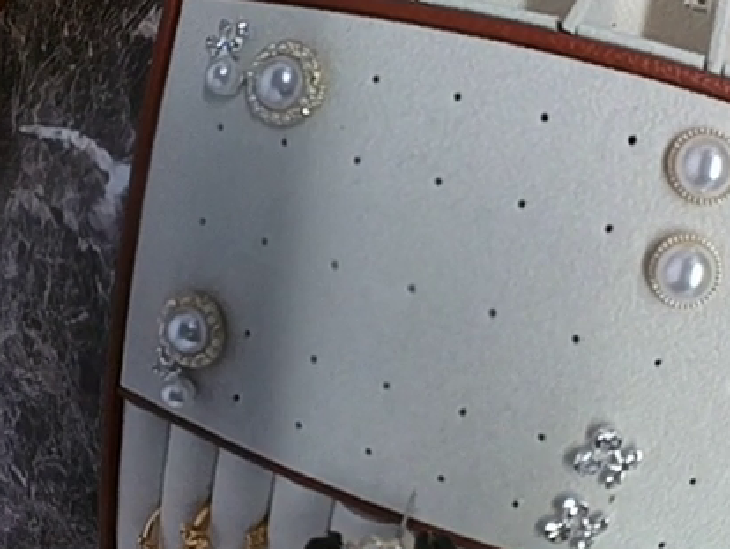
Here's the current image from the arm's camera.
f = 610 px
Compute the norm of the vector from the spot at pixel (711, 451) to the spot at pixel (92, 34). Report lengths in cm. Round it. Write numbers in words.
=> seventeen centimetres
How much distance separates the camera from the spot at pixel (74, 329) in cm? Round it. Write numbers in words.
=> sixteen centimetres
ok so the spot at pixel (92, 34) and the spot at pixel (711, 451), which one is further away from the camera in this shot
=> the spot at pixel (92, 34)
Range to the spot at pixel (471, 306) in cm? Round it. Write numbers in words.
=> ten centimetres
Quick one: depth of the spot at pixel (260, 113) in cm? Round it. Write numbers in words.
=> ten centimetres
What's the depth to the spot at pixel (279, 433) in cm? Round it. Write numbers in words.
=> twelve centimetres
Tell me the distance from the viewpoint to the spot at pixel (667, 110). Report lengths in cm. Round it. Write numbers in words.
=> eight centimetres
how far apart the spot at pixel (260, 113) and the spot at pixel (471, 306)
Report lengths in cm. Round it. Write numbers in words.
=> five centimetres
